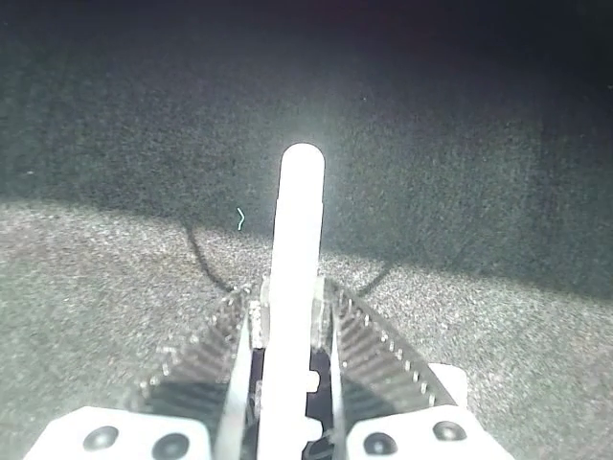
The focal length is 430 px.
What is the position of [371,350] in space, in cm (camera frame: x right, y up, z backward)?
(1.3, -2.8, -10.2)

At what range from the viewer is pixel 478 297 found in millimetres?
182

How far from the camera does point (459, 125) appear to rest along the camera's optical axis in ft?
0.616

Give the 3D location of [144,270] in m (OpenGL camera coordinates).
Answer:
(-0.070, -0.016, -0.175)

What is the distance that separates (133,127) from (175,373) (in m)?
0.122

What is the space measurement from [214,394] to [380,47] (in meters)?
0.159

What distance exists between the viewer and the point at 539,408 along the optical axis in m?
0.180

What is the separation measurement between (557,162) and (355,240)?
95 mm

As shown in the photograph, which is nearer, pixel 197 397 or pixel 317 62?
pixel 197 397

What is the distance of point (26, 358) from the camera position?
169 mm

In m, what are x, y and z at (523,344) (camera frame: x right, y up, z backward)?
(0.086, -0.048, -0.181)

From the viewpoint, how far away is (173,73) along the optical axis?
0.597 ft

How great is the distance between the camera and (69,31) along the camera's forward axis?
181mm

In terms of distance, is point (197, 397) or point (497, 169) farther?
point (497, 169)

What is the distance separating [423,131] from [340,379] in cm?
12.6

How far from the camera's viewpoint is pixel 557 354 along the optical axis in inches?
7.17

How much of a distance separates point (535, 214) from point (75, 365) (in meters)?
0.199

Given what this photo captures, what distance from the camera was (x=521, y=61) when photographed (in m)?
0.193

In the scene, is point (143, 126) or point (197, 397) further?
point (143, 126)

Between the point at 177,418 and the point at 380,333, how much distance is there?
0.051 m

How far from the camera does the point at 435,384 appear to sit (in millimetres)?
91
